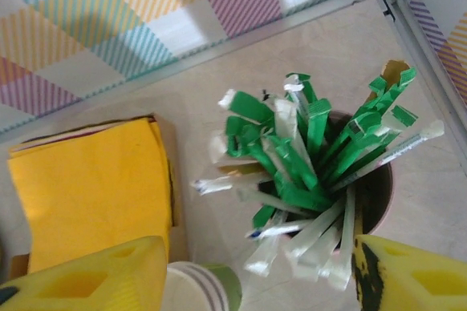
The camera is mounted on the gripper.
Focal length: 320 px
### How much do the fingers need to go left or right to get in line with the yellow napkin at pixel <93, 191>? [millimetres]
209mm left

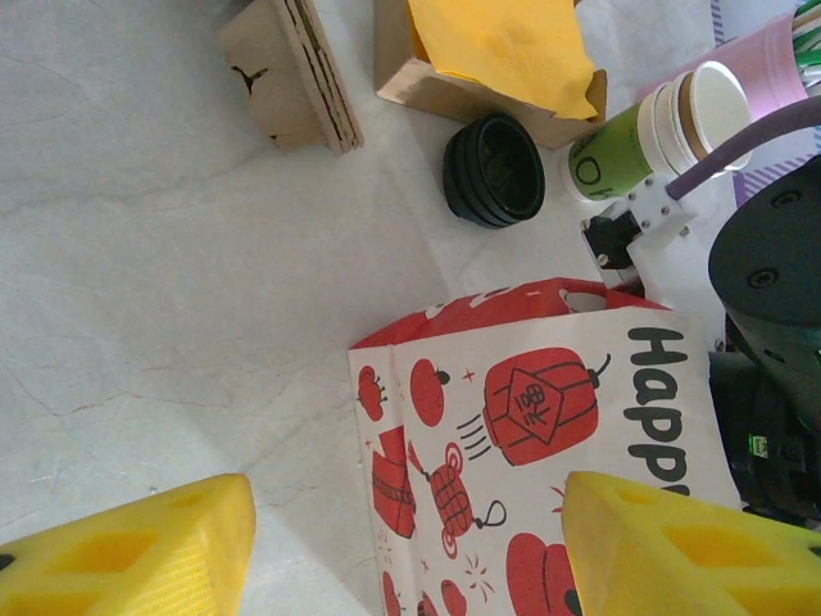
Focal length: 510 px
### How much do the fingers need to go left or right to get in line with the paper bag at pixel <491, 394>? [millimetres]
39mm right

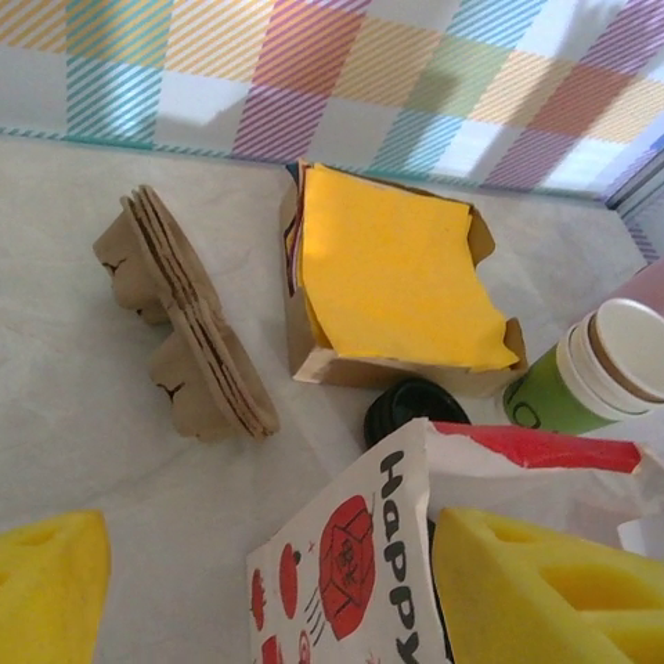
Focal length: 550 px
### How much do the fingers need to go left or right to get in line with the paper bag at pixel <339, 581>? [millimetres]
30mm right

